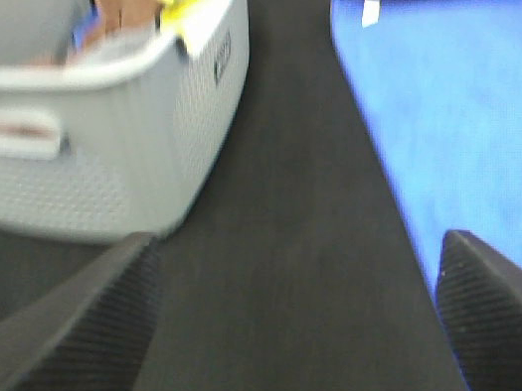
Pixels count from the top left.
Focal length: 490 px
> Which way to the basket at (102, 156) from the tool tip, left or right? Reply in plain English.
To center on the basket at (102, 156), the arm must translate left.
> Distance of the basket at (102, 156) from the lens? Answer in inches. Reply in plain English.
The camera's distance to the basket at (102, 156) comes out to 14.8 in.
